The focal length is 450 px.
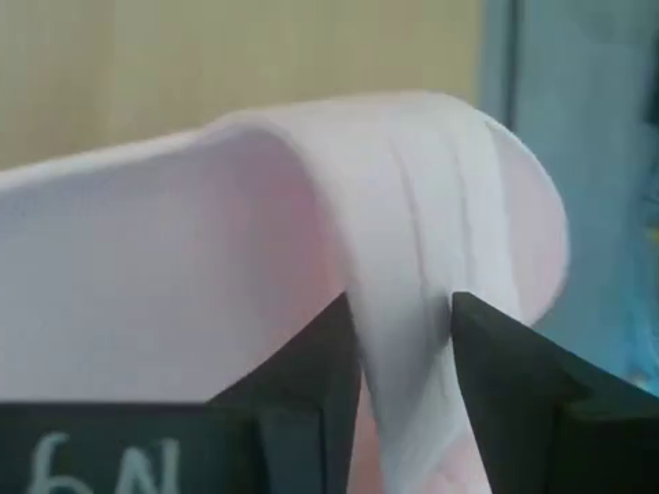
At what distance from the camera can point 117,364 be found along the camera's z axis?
0.136 m

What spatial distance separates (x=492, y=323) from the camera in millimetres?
84

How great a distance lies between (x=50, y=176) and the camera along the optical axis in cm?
11.4

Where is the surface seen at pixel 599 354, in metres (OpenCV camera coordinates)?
(1.326, 0.530, 2.089)

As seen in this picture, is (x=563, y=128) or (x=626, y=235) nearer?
(x=563, y=128)

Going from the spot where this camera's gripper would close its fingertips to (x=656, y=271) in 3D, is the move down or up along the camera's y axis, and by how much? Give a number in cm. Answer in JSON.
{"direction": "down", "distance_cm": 11.4}

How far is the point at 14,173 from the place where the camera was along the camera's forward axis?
0.110 metres

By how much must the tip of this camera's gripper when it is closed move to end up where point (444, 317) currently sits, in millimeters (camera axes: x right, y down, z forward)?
(11, 0, 2)

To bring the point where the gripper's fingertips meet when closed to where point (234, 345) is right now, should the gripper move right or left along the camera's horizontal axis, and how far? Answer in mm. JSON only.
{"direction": "left", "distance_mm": 50}

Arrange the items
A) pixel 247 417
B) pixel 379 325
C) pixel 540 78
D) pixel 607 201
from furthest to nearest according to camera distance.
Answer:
pixel 607 201 → pixel 540 78 → pixel 379 325 → pixel 247 417

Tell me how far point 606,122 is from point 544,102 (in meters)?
0.455

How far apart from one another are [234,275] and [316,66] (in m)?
0.074

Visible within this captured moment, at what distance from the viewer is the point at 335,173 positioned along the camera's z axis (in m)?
0.094

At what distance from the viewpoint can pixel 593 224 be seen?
193.2 cm

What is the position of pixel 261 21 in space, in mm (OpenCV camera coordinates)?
(-20, -68, 134)

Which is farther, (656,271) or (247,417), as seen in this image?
(656,271)

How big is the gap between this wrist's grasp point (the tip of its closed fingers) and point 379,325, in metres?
0.014

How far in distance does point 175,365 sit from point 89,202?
0.186ft

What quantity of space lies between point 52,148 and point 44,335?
51 mm

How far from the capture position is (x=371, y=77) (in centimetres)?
15.7

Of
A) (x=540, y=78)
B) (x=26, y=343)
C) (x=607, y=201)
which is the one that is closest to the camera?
(x=26, y=343)

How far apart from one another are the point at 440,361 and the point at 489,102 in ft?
5.244

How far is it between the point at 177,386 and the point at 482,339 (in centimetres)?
10.5

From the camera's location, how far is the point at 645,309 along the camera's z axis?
2.291 meters

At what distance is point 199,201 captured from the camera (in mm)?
137

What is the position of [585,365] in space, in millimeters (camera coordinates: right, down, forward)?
(40, 19, 67)

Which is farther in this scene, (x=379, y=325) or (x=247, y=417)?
(x=379, y=325)
